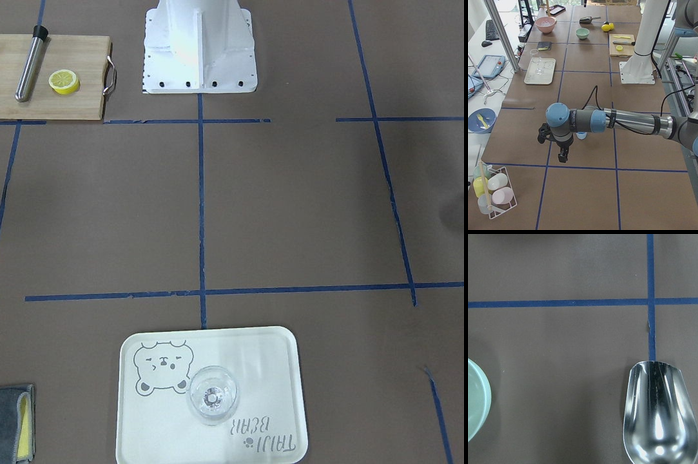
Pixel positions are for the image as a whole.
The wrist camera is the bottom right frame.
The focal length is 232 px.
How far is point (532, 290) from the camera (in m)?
0.362
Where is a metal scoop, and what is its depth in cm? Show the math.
Position in the image: (660, 417)
Edges: (624, 412), (693, 412)
Span in pixels = 693 - 624 = 69 px
Real span ≈ 9.3 cm
Depth = focal length × real span / span in pixels = 232 × 9.3 / 69 = 31.3 cm
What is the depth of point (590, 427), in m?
0.342
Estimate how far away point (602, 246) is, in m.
0.360
